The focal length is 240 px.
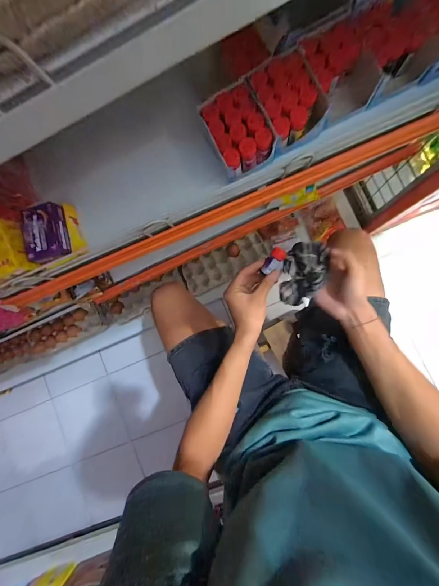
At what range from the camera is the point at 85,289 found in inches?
22.72

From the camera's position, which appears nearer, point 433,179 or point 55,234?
point 55,234

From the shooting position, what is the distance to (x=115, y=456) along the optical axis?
3.397ft

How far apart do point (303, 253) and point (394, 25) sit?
0.314 metres

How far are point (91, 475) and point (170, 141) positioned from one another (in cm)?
134.1

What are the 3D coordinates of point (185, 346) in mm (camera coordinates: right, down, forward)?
(-70, 113, 498)

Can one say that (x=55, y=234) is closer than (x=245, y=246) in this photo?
Yes

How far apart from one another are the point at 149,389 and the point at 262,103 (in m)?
1.053

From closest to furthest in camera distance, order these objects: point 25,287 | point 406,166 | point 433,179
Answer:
point 25,287 → point 433,179 → point 406,166

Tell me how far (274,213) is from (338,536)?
529 mm

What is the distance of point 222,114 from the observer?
340mm

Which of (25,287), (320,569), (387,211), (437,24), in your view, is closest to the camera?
(320,569)

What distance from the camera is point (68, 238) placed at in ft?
1.288

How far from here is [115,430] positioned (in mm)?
1044

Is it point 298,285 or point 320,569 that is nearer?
point 320,569

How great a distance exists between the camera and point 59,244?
0.374 metres

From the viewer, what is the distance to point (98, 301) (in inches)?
26.05

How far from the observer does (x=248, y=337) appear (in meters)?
0.414

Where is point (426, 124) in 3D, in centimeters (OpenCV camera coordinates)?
(31.9, -25.9, 36.7)

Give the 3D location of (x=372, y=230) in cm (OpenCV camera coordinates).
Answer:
(54.1, -21.9, 84.1)

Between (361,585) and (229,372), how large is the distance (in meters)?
0.266

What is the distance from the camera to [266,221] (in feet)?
1.894

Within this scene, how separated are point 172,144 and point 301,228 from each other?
1.749 feet
